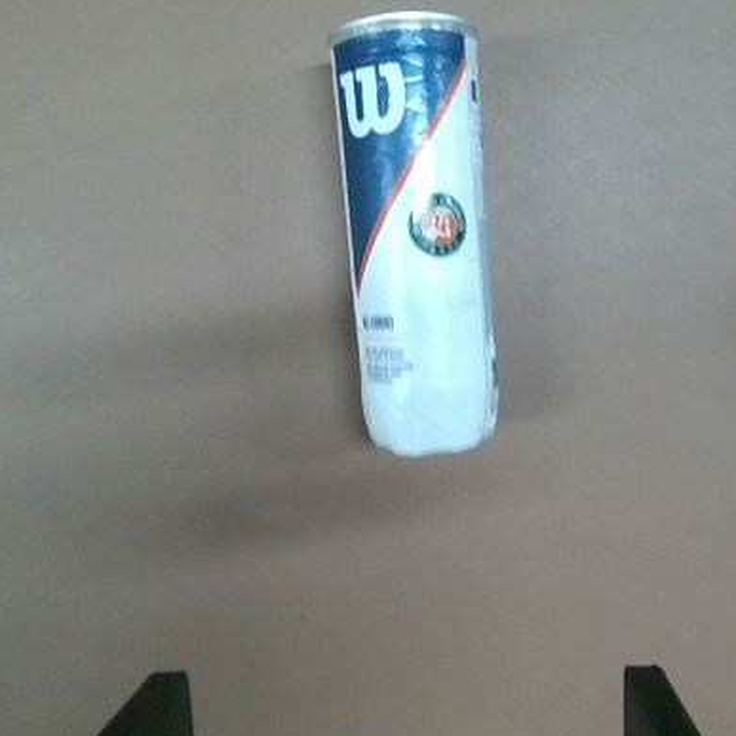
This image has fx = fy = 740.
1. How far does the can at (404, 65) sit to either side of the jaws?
Left 12mm.
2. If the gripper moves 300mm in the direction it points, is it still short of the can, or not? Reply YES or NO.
NO.
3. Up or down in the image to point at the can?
Up.
